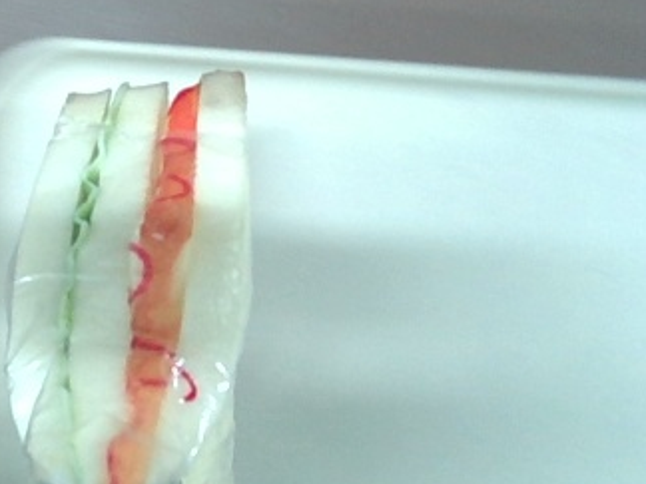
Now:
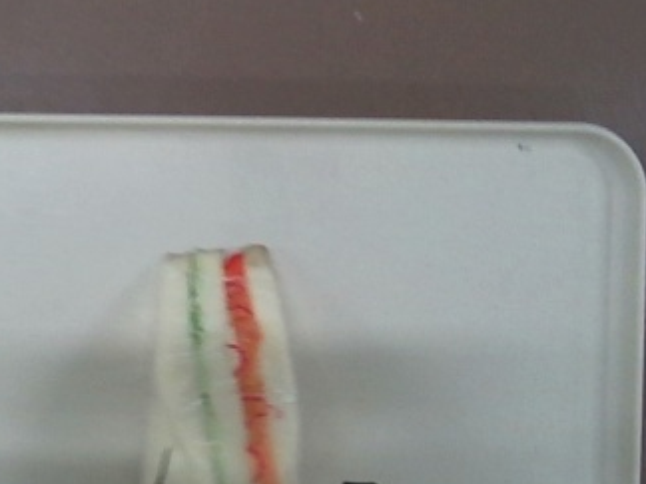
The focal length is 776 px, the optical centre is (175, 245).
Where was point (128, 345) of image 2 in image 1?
[341, 351]
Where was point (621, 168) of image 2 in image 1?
out of view
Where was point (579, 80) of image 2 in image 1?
out of view
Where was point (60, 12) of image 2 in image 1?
out of view
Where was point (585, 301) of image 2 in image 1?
out of view
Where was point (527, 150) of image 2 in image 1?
out of view
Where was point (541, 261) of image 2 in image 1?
out of view
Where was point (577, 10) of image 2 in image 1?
out of view
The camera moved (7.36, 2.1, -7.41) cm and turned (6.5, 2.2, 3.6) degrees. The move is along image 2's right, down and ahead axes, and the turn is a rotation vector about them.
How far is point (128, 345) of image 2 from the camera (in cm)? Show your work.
In image 1: (341, 351)
Lens distortion: small
Corrected for the turn = (341, 351) rotated by (-6.5, -2.2, -3.6) degrees = (322, 431)
Disparity in x = 322 - 128 = 194 px
Pixels from centre = 322 - 175 = 147 px
Depth = (focal length · move right - pixels from centre · move ahead) / disparity = (776 · 7.36 - 147 · (-7.41)) / 194 = (5711.36 - (-1089.27)) / 194 = 6800.63 / 194 = 35.1 cm
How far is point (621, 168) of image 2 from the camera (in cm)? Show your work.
In image 1: out of view, so can't triangulate
Estimated depth ≈ 36.4 cm
